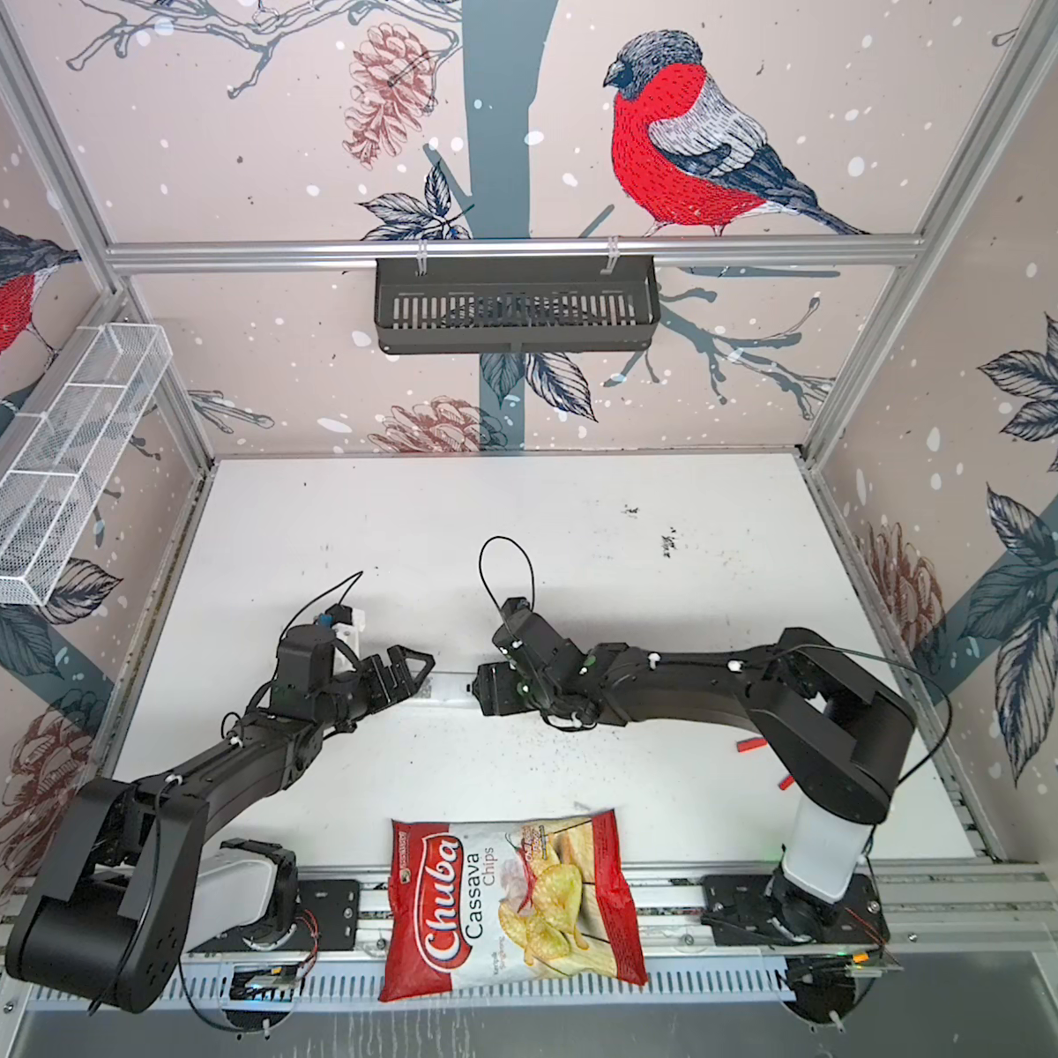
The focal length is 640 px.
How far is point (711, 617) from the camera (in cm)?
100.9
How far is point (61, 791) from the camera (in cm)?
87.3
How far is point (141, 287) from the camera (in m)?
1.028
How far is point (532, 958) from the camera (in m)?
0.670
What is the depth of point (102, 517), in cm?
98.7
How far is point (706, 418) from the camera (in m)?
1.241
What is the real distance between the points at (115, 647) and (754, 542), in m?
1.073
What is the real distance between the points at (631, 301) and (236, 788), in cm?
82.8
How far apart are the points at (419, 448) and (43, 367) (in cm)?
63.6
